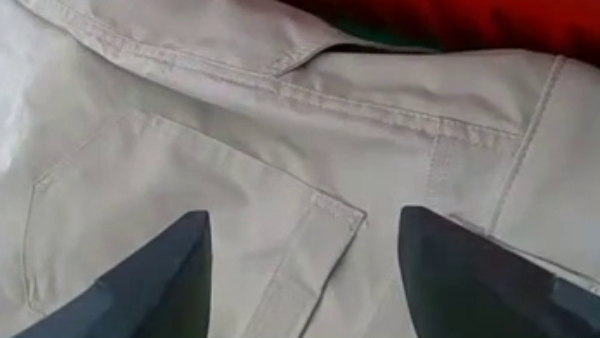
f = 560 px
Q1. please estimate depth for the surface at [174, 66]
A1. ~0.296 metres

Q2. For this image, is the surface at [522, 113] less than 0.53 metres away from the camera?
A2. Yes

